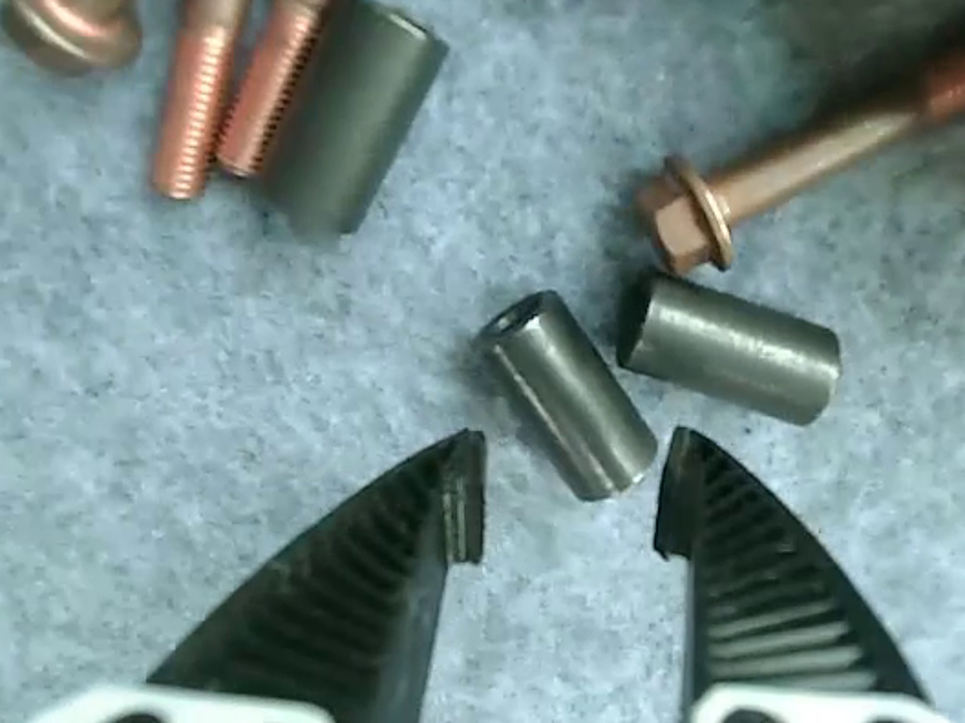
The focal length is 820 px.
the sleeve length estimate (cm) ... 3.8
the sleeve - width (cm) ... 1.8
